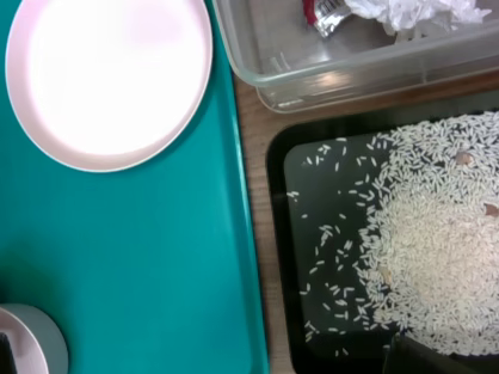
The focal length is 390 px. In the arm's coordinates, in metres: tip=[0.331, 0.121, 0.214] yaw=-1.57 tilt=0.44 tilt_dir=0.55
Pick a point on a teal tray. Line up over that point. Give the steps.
Teal tray: at (111, 249)
Spot straight below the gripper: (264, 244)
Error right in the picture ~ -0.134 m
Error up in the picture ~ -0.010 m
Picture right, in the arm's axes = (cos(yaw), sin(yaw)) = (cos(-1.57), sin(-1.57)) = (0.001, -1.000)
Picture up, in the arm's axes = (-sin(yaw), cos(yaw)) = (1.000, 0.001)
Move = error right * picture right + error up * picture up = -0.134 * (0.001, -1.000) + (-0.010) * (1.000, 0.001) = (-0.010, 0.134) m
New position = tip + move = (0.331, 0.121) + (-0.010, 0.134) = (0.321, 0.255) m
Distance to move = sqrt((-0.010)**2 + 0.134**2) = 0.134 m
Already lined up (within 0.02 m)? 0.134 >= 0.02, so no
